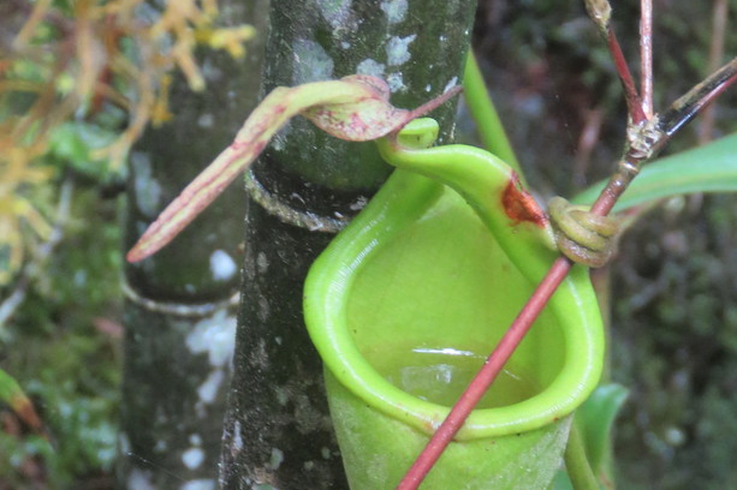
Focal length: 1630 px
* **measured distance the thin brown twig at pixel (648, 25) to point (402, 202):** 60 millimetres
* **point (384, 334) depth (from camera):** 346 millimetres
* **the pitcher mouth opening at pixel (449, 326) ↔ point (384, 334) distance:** 14 millimetres
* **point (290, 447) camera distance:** 345 millimetres
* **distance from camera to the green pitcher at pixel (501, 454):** 320 millimetres
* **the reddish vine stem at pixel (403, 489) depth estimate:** 311 millimetres
